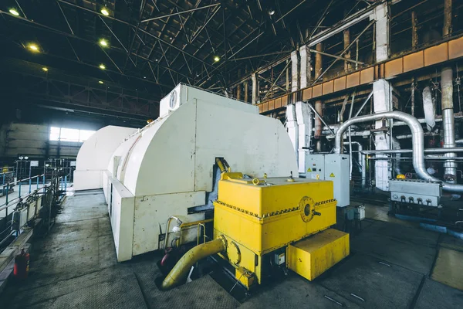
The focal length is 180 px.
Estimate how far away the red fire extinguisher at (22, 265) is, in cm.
223.0
